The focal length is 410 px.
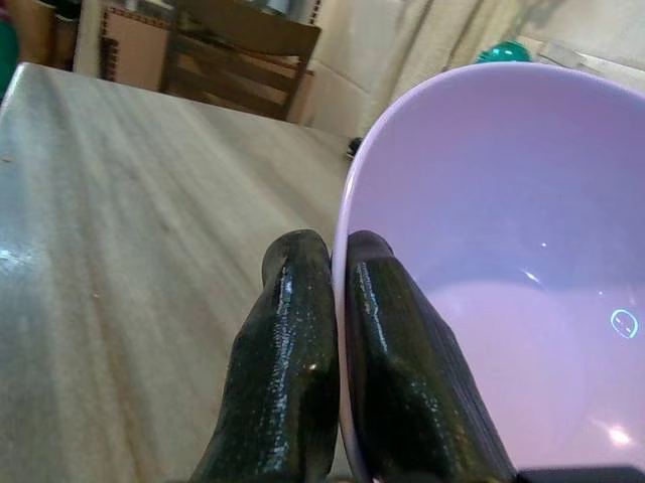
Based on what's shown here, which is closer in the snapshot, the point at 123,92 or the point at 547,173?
the point at 547,173

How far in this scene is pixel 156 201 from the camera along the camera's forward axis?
29.7 centimetres

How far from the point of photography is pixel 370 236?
8.6 cm

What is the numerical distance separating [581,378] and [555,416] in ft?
0.06

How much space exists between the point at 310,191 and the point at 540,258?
0.29m

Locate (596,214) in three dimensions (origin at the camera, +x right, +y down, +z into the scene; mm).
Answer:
(94, -6, 140)

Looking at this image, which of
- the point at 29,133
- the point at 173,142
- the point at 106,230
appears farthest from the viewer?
the point at 173,142

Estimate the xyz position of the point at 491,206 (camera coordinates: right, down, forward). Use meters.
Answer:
(0.058, -0.009, 0.139)

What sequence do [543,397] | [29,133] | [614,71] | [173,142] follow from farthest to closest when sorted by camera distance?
[614,71], [173,142], [29,133], [543,397]

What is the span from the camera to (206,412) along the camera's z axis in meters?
0.17

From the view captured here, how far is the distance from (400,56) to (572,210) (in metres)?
1.05

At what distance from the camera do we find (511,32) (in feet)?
2.26

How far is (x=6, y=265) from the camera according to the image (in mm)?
201

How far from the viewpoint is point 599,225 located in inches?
5.54

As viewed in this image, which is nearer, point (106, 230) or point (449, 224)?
point (449, 224)

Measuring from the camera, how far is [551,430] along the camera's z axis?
0.412ft

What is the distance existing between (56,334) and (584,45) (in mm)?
754

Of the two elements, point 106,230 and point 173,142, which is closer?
point 106,230

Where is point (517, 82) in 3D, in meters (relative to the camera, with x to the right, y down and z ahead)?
(0.056, -0.044, 0.117)

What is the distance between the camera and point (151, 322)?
7.94 inches

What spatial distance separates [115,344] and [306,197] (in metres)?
0.24

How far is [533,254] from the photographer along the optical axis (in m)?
0.15
